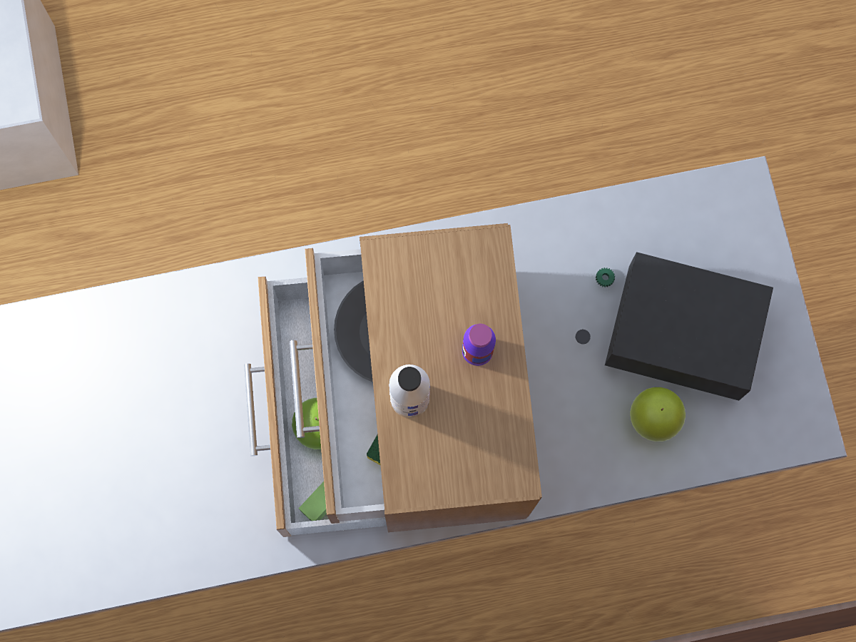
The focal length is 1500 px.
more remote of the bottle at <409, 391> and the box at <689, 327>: the box
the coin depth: 2.4 m
